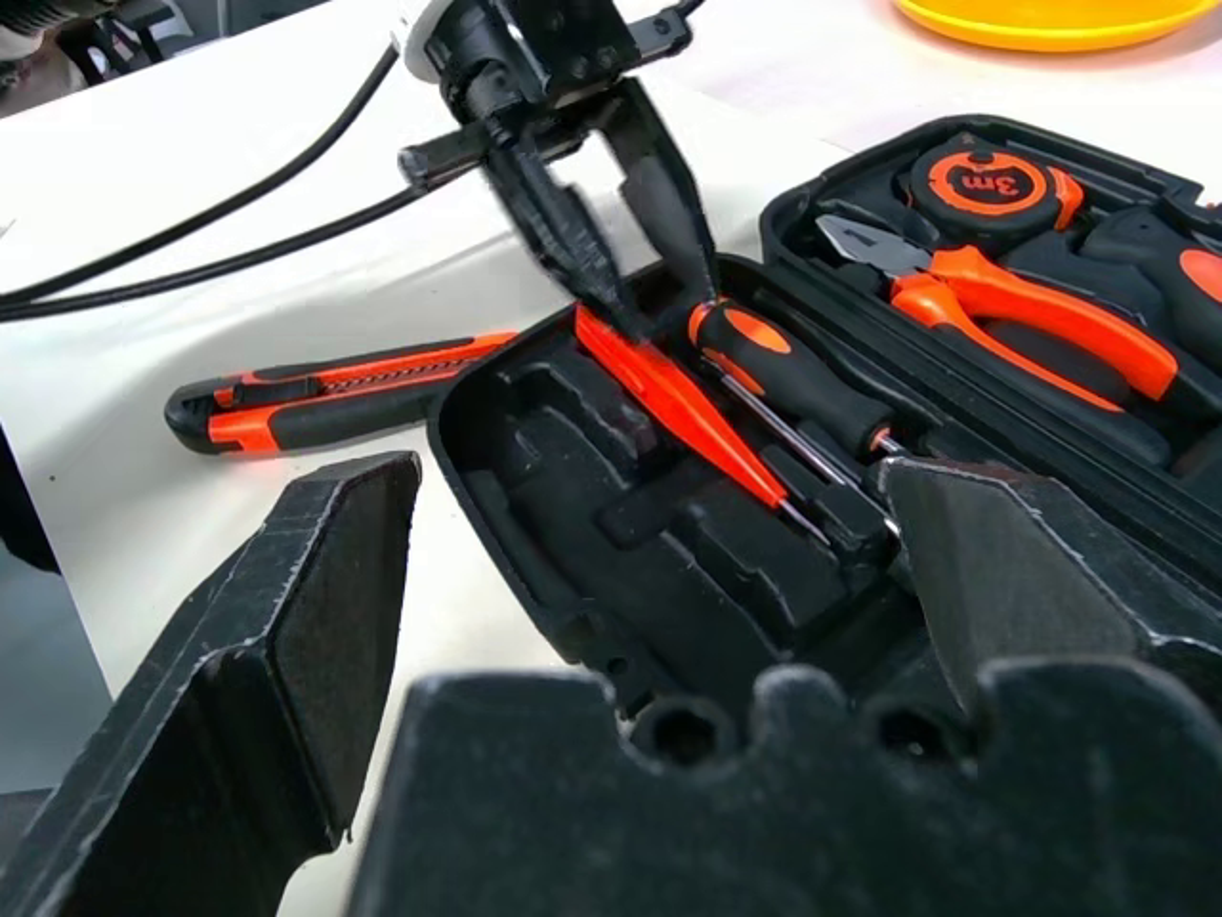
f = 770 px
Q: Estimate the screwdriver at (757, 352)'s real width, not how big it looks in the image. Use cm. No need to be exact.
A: 2 cm
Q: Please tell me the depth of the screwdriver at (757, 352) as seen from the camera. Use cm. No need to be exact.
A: 25 cm
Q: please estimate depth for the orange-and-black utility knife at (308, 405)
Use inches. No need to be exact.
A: 11 in
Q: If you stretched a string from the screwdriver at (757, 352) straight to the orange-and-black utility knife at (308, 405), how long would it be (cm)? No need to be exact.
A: 16 cm
